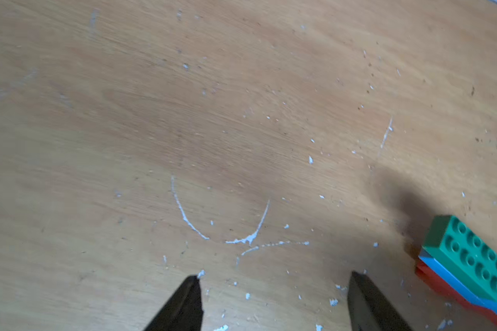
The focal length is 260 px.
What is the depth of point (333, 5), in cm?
35.3
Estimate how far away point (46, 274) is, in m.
0.207
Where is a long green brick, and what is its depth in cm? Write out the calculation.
Location: (453, 245)
Edges: (453, 274), (483, 241)
Span in pixels = √((483 - 453)² + (274 - 241)²) = 45 px
Real span ≈ 3.5 cm
Depth = focal length × real span / span in pixels = 260 × 3.5 / 45 = 20.2 cm
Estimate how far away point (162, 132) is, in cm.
25.6
